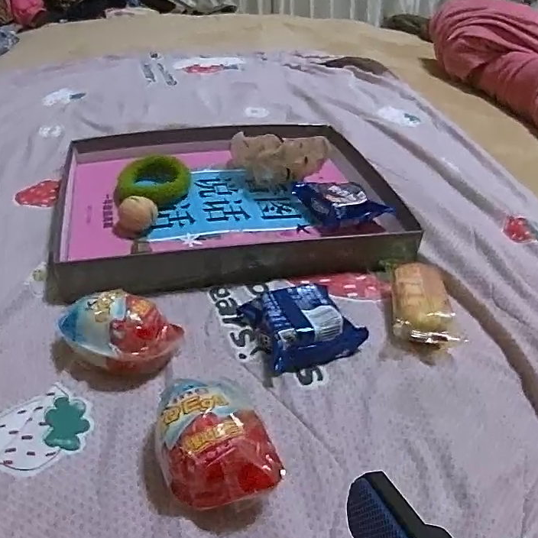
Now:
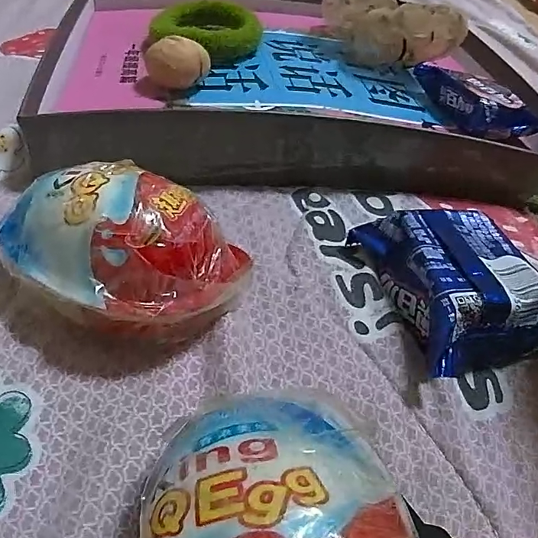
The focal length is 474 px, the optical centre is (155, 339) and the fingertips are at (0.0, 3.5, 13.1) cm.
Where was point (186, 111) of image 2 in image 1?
[146, 253]
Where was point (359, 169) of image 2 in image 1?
[251, 269]
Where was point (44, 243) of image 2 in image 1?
[87, 331]
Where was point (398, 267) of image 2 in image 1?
[260, 323]
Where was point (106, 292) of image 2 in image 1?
[118, 349]
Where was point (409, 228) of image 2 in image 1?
[264, 302]
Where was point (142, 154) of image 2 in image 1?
[124, 279]
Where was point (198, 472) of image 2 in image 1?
[181, 399]
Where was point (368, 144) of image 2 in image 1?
[256, 255]
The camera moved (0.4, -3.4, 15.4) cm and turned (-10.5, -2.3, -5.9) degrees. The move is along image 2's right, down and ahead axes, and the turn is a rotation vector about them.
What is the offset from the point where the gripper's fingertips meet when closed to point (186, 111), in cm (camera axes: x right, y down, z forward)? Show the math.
Same point in image 1: (146, 253)
Lens distortion: too large to triangulate
Depth by eye ~ 16.5 cm
Right of the camera ~ 1.2 cm
Down from the camera ~ -8.7 cm
From the fingertips = (right, down, depth) - fingertips = (1.2, -8.7, 16.5) - (0.0, 3.5, 13.1) = (1.2, -12.2, 3.4) cm
If I closed now, would that point be between the fingertips? no
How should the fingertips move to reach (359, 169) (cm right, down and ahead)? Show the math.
Same point in image 1: (251, 269)
Lens distortion: too large to triangulate
Depth by eye ~ 18.0 cm
Right of the camera ~ 8.7 cm
Down from the camera ~ -7.3 cm
From the fingertips = (right, down, depth) - fingertips = (8.7, -7.3, 18.0) - (0.0, 3.5, 13.1) = (8.7, -10.8, 4.9) cm
If I closed now, would that point be between the fingertips? no
